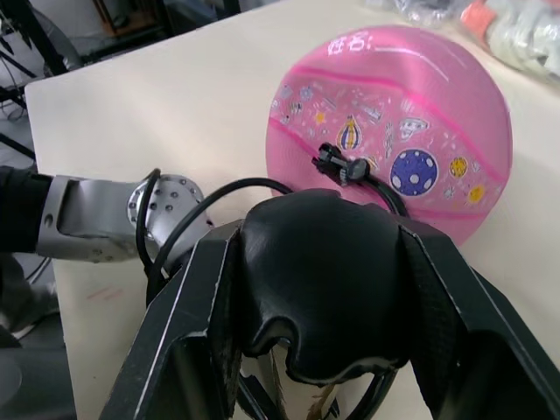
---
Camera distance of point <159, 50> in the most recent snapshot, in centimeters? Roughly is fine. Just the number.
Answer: 68
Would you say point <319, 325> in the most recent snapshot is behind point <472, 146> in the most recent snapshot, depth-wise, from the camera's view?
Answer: No.
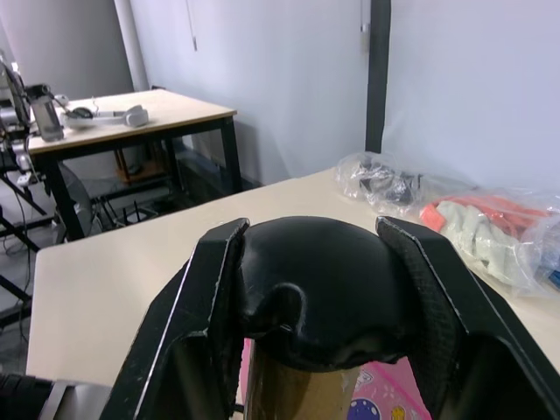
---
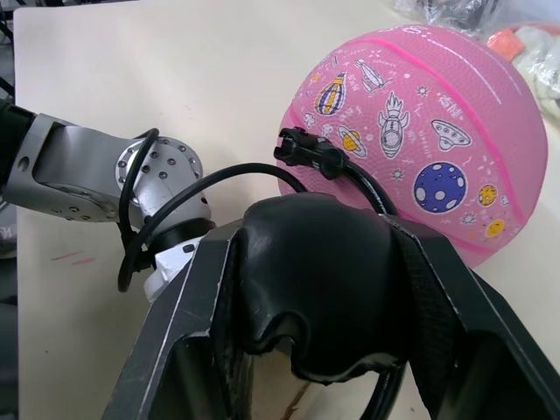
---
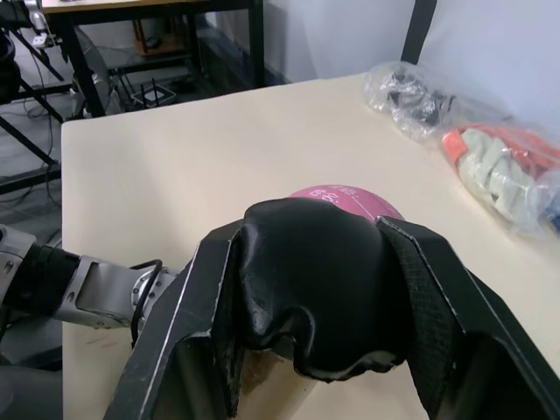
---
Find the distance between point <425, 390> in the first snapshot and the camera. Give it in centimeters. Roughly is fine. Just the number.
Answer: 6
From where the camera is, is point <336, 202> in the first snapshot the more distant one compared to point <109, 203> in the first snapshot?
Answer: No.
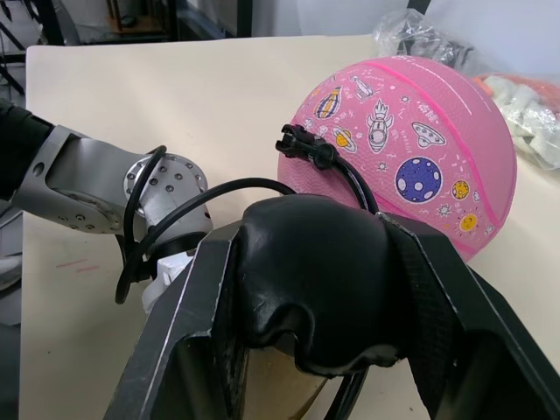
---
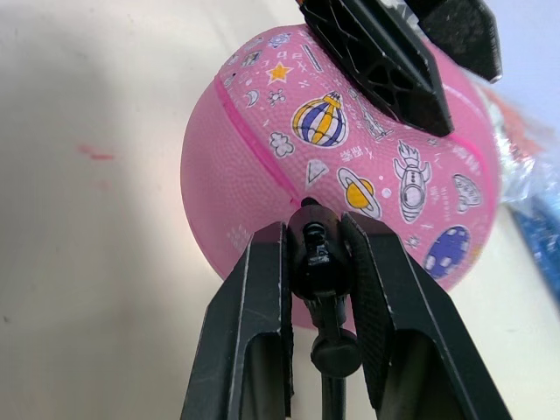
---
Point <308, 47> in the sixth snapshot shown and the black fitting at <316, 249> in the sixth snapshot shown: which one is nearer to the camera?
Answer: black fitting at <316, 249> in the sixth snapshot shown
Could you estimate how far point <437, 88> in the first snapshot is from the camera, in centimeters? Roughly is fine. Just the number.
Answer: 20
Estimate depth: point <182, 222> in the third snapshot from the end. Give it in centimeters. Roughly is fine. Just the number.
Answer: 52
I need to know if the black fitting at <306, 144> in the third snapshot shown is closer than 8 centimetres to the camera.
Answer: No.
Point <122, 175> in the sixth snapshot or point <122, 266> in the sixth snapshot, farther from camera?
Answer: point <122, 175> in the sixth snapshot
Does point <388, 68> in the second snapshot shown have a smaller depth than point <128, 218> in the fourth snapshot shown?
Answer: No.
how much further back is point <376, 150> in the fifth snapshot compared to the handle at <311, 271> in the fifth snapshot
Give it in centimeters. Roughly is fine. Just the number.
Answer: 14
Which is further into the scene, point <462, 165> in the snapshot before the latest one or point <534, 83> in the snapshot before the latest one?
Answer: point <534, 83> in the snapshot before the latest one
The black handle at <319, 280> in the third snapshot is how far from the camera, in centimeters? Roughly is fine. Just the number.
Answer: 7
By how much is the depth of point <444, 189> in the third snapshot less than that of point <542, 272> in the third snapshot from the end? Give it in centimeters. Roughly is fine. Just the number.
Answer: 28
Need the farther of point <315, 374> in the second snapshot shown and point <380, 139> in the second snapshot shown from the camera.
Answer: point <380, 139> in the second snapshot shown
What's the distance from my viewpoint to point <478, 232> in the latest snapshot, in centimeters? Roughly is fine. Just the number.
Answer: 14
